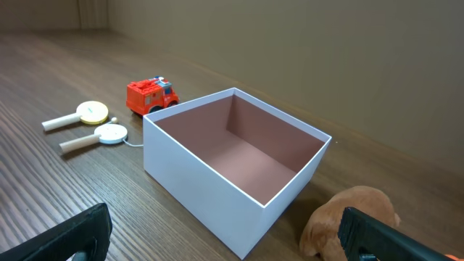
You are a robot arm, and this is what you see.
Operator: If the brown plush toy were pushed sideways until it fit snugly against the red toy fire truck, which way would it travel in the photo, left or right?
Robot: Left.
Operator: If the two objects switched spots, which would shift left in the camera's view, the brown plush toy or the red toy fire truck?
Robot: The brown plush toy.
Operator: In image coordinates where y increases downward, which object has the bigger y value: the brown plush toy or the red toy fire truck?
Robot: The brown plush toy.
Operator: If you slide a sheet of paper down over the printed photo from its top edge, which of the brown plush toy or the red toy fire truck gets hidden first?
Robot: The red toy fire truck.
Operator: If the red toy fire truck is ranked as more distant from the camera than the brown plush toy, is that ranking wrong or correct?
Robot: Correct.
